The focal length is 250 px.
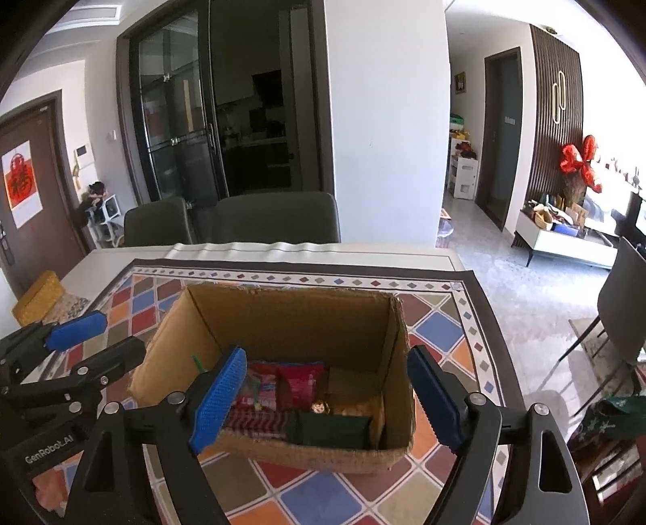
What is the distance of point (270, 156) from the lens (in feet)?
9.730

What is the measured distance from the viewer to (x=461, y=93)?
259.9 centimetres

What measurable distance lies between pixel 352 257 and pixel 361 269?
0.051 m

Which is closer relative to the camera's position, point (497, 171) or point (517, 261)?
point (517, 261)

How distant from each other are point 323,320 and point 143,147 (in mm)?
2004

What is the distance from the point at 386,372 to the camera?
0.842ft

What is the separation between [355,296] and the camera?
0.771 ft

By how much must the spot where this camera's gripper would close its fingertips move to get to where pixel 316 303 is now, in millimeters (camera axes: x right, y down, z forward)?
(-11, -11, 117)

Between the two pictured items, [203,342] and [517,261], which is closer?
[203,342]

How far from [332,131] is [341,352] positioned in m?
1.145

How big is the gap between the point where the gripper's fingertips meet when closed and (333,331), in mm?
141

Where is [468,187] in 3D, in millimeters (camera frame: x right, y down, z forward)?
(1942, -1235, 2848)

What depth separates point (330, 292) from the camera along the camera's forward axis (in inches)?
9.41

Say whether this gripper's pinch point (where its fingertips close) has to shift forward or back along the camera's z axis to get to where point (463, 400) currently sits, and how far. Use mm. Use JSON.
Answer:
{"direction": "back", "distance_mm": 57}

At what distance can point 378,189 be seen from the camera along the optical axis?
1252 mm

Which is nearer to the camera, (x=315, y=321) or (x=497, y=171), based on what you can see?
(x=315, y=321)

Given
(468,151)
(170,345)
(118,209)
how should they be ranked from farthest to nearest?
(468,151)
(118,209)
(170,345)

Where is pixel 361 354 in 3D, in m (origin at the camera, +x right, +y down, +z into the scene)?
(0.042, 0.092, 0.290)

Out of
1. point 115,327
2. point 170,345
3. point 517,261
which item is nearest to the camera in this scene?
point 170,345

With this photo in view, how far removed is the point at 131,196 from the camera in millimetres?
1466

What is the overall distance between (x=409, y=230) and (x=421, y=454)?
129.8 centimetres

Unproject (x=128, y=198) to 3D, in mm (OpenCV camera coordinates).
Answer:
(-1623, -653, 1478)

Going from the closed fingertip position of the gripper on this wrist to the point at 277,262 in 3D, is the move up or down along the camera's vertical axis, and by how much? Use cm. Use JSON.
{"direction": "up", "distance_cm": 7.4}

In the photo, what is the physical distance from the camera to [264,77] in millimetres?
2410

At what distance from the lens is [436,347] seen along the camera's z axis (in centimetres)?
35.1

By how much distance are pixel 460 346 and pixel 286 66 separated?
1.610 m

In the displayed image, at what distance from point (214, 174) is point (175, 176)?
40.4cm
